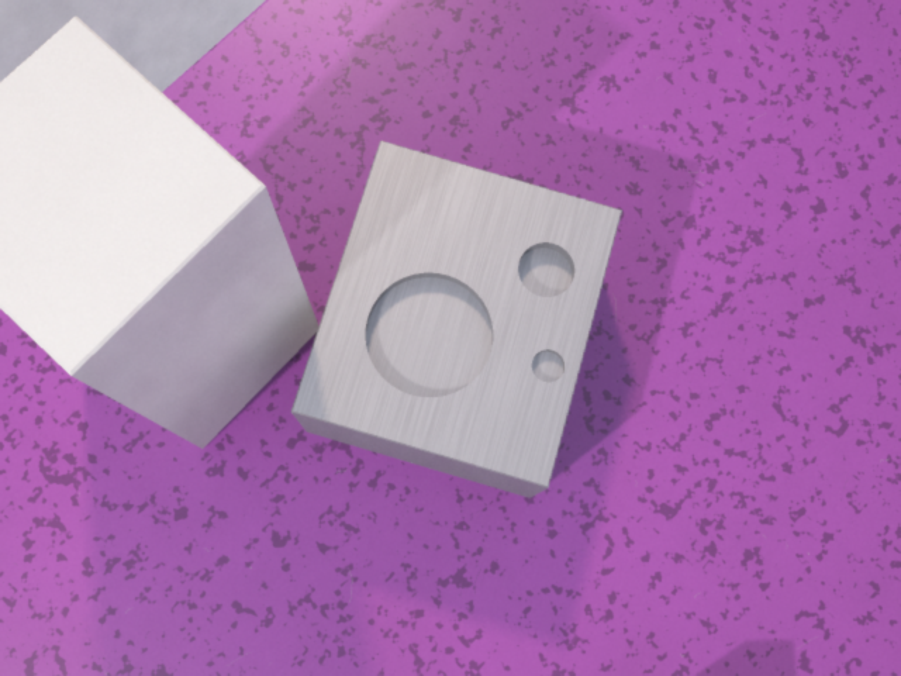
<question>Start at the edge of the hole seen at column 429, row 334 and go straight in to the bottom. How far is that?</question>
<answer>approx. 0.006 m</answer>
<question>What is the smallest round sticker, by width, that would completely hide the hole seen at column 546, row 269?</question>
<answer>approx. 0.020 m</answer>
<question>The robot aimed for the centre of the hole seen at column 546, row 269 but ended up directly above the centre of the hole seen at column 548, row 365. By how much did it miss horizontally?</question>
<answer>approx. 0.035 m</answer>
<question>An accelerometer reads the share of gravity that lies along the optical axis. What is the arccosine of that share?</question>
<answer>approx. 13 deg</answer>
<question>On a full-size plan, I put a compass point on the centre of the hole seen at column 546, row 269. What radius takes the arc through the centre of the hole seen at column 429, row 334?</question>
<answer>approx. 0.048 m</answer>
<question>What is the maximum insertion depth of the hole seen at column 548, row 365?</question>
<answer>approx. 0.003 m</answer>
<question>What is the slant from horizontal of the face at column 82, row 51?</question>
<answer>approx. 0 deg</answer>
